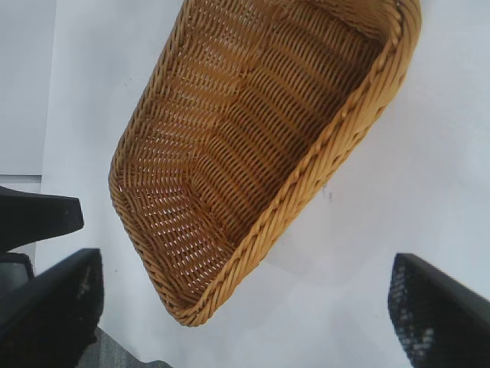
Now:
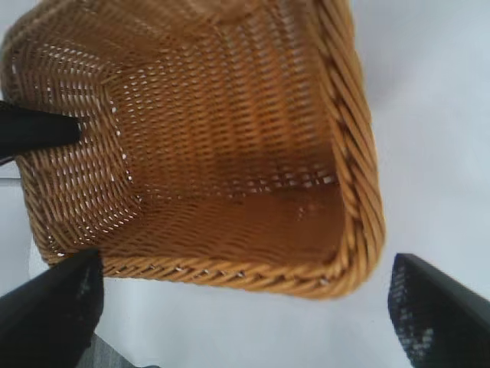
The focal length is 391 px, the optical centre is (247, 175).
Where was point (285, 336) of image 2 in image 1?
[290, 331]
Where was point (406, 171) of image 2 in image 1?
[411, 165]
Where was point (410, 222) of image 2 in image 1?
[416, 217]
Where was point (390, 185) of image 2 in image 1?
[395, 180]
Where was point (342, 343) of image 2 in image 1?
[348, 338]
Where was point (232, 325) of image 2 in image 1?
[237, 320]
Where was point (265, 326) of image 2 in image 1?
[270, 320]
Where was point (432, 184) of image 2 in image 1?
[438, 178]
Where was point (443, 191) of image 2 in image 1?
[449, 185]
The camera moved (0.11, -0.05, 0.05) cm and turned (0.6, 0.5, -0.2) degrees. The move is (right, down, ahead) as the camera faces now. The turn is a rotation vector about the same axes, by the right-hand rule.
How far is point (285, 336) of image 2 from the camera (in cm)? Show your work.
Match in image 1: (290, 331)
Lens distortion: small
Corrected for the turn = (290, 331) rotated by (-0.6, -0.5, 0.2) degrees = (286, 336)
Disparity in x = 286 - 285 = 1 px, too small to triangulate
Depth by eye ~ 34.1 cm
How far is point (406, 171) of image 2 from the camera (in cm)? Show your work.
Match in image 1: (411, 165)
Lens distortion: small
Corrected for the turn = (411, 165) rotated by (-0.6, -0.5, 0.2) degrees = (407, 170)
Disparity in x = 407 - 406 = 1 px, too small to triangulate
Depth by eye ~ 27.8 cm
